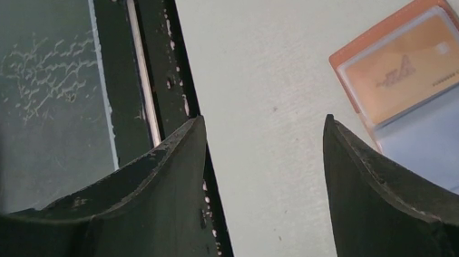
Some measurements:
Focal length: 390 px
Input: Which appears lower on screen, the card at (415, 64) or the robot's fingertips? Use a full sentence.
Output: In the picture, the robot's fingertips appear lower than the card at (415, 64).
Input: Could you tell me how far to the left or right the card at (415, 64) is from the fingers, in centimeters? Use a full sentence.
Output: To be in line with the card at (415, 64), the fingertips should slide 12 centimeters to the right.
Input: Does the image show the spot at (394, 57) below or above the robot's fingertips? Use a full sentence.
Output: The spot at (394, 57) appears above the robot's fingertips in the image.
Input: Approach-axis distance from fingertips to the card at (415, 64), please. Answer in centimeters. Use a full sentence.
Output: In the pointing direction, the distance still to close between the jaws and the card at (415, 64) is 12 centimeters.
